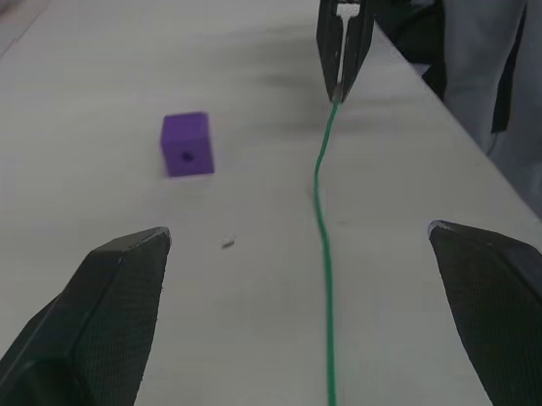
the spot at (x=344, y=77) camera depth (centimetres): 25
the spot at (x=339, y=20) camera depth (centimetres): 24
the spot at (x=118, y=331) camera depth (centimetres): 7
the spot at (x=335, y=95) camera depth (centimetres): 26
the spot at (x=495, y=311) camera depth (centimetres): 7
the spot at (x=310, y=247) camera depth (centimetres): 21
